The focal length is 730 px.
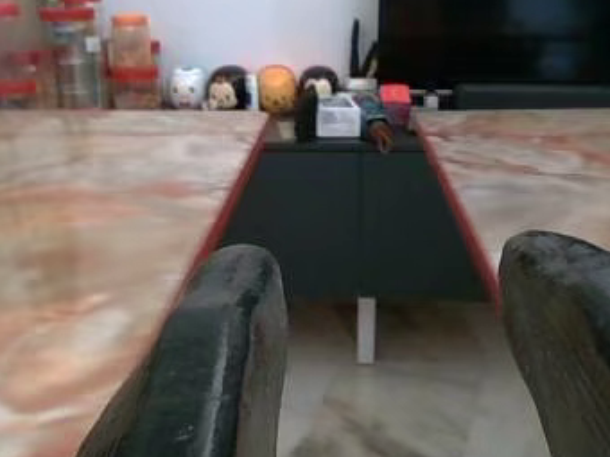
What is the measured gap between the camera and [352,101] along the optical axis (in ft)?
4.931

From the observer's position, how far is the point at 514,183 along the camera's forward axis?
671mm

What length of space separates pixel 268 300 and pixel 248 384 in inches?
0.72

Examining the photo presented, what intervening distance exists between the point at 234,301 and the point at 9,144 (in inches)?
32.53

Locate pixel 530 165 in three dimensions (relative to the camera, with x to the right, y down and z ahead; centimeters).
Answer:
(22.9, -6.3, 73.1)

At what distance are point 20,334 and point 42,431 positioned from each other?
9.6 cm

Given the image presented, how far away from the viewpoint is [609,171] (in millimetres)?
710

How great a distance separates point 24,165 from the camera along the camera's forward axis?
2.408 feet

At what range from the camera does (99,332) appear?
15.79 inches

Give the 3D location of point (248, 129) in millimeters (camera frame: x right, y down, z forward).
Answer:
(-69, -121, 889)

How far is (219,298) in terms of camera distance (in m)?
0.080

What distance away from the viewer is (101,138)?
2.776 ft

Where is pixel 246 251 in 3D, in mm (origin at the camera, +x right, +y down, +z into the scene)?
(-8, 3, 98)

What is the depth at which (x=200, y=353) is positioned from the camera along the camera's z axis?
0.070 m

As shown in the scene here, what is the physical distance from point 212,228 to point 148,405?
49.9 centimetres

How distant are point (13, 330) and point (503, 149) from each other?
558 mm

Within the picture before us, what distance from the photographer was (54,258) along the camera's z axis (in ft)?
1.648
